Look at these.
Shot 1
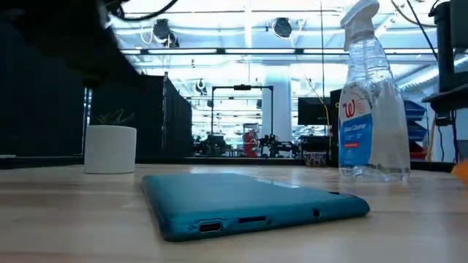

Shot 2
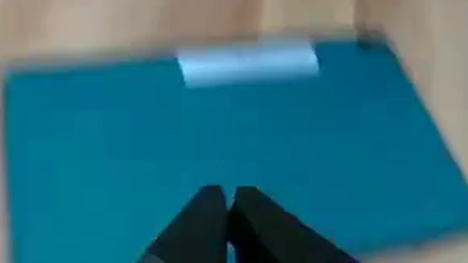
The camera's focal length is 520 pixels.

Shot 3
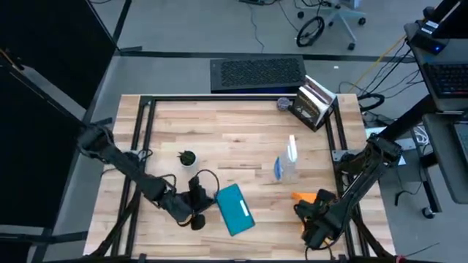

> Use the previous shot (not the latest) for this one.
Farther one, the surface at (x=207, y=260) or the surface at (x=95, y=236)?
The surface at (x=95, y=236)
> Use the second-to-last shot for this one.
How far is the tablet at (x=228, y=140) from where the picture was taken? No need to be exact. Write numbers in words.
Twenty-three centimetres
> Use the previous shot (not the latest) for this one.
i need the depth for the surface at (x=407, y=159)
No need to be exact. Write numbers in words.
Twenty-four centimetres
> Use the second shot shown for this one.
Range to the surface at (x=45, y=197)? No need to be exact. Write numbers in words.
Nineteen centimetres
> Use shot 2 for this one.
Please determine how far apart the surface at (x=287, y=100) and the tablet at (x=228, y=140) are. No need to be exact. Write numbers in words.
Four centimetres
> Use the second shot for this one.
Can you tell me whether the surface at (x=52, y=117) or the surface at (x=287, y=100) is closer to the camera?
The surface at (x=52, y=117)
